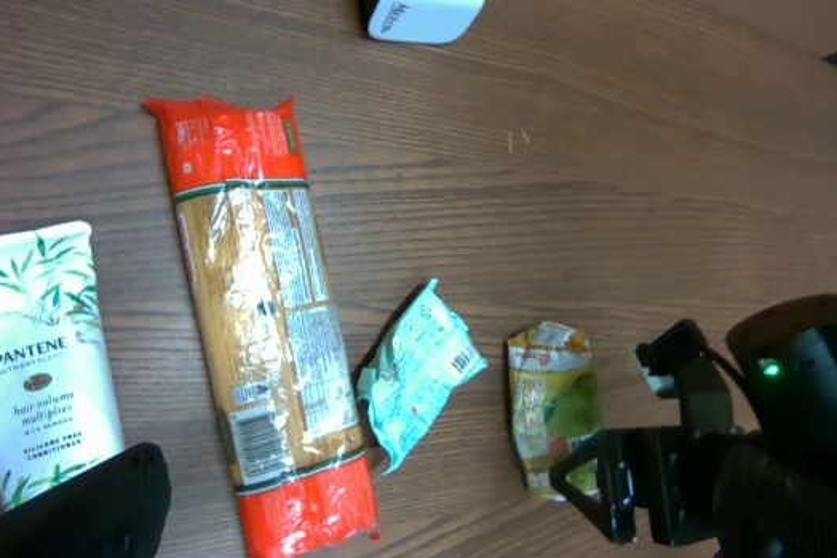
- end effector lateral offset to the white barcode scanner at (393,29): left: 3.1 centimetres
- forward reach from the gripper tips to the white barcode scanner at (393,29): 38.2 centimetres
- the teal packet at (428,360) approach depth from the fingertips: 24.4 centimetres
